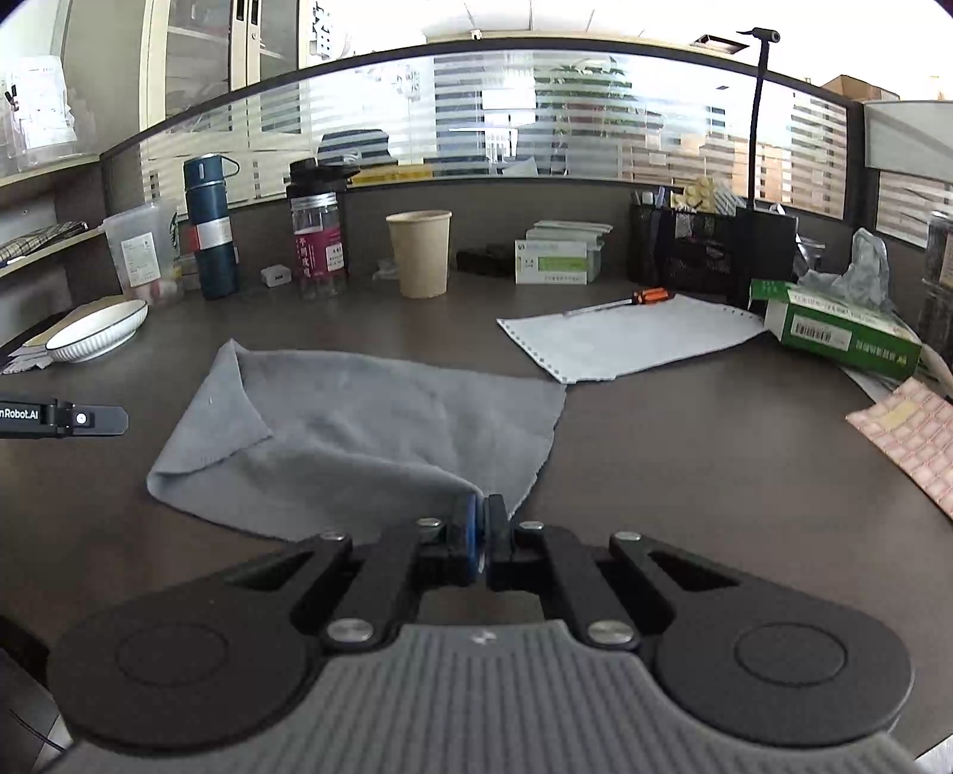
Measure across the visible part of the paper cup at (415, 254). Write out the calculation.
Actual size ≈ 6.2 cm
Endpoints: (394, 254), (448, 254)
Size in pixels = 448 - 394 = 54 px
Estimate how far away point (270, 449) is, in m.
0.234
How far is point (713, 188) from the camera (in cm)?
51.7
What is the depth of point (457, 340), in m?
0.379
